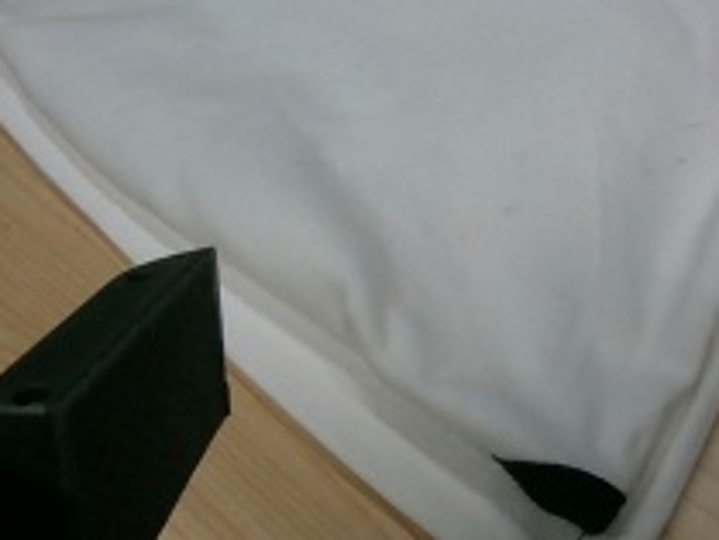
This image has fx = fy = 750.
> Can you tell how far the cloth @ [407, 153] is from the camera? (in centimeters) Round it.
22 centimeters
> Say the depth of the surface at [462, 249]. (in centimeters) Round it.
19 centimeters
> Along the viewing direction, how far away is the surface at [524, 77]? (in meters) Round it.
0.22 meters
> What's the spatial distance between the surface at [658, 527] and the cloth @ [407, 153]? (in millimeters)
121 millimeters
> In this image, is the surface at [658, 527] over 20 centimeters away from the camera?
no
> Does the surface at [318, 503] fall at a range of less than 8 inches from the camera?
yes
